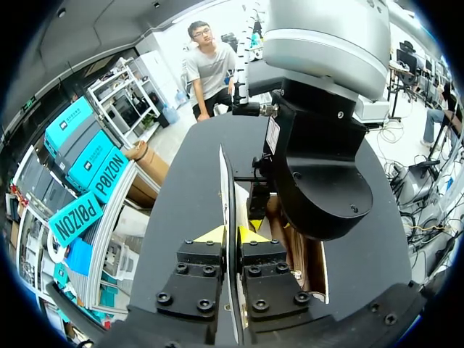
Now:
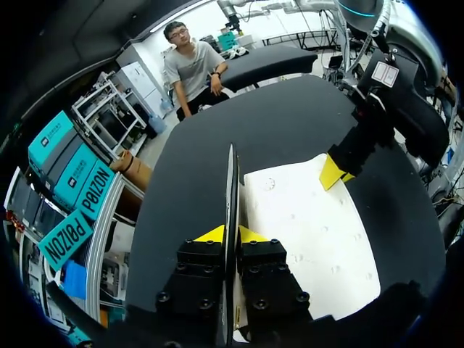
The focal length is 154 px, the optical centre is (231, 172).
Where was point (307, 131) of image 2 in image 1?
hidden
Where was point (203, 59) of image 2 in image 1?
[223, 60]
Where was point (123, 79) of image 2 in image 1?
[141, 66]
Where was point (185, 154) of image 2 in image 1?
[201, 156]
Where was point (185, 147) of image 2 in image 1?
[201, 149]
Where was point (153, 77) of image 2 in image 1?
[171, 67]
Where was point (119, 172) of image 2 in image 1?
[133, 161]
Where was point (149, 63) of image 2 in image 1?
[168, 53]
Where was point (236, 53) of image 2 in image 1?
[256, 56]
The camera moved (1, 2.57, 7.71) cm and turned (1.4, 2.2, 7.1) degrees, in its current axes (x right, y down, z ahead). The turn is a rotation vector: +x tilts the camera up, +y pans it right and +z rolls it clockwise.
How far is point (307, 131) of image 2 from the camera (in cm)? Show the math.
Match in image 1: hidden, so can't triangulate
Estimated depth ≈ 31.6 cm
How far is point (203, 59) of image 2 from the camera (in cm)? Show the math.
Match in image 1: (223, 60)
Lens distortion: too large to triangulate
Estimated depth ≈ 109.0 cm
